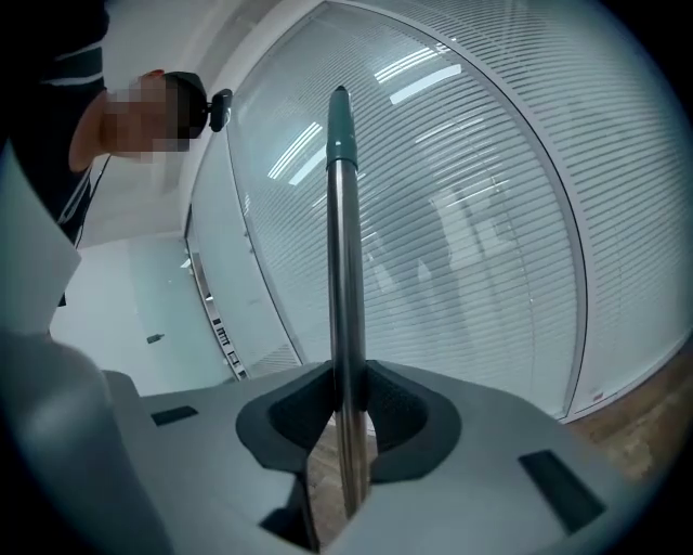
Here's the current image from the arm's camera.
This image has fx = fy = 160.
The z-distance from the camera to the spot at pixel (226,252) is 936 millimetres.
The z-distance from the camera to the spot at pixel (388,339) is 504 millimetres.
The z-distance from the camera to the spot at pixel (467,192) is 312 millimetres.
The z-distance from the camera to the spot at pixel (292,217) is 585 millimetres.
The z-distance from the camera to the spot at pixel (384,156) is 381 millimetres.
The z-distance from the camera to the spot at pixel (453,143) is 292 millimetres.
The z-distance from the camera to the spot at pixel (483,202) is 299 millimetres.
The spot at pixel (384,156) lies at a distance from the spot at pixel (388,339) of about 546 millimetres.
